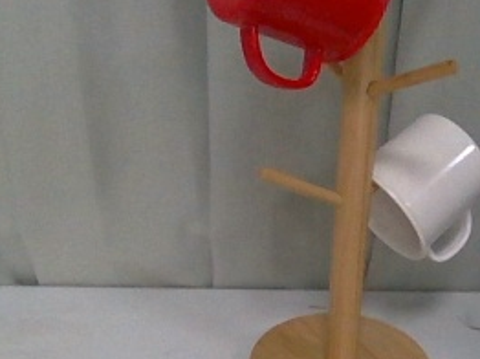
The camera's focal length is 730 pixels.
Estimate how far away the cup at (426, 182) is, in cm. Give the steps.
True size: about 8.8 cm
Edges: (402, 253), (448, 122)
Size in the image = sqrt((448 - 402)^2 + (253 - 122)^2) = 139 px
Distance from the camera = focal length * true size / size in the image = 730 * 8.8 / 139 = 46.2 cm
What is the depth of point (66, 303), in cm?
58.4
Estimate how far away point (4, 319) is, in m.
0.562
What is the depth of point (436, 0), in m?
0.446
